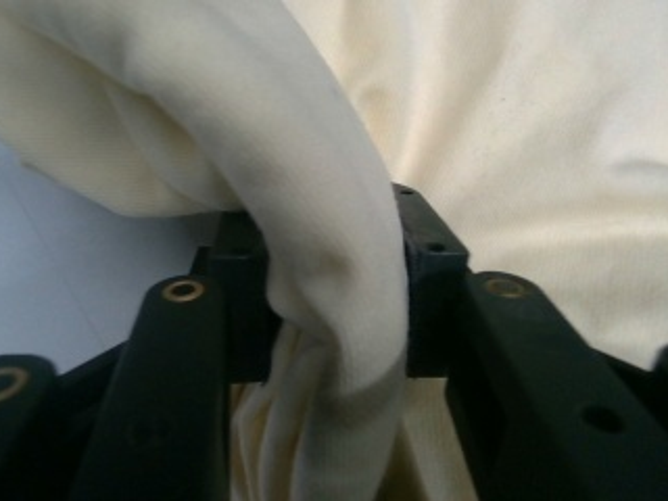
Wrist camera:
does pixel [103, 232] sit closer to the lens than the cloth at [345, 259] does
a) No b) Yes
a)
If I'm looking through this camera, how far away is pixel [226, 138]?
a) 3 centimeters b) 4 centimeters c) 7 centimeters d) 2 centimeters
c)
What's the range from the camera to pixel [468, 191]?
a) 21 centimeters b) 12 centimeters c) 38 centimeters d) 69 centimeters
b)
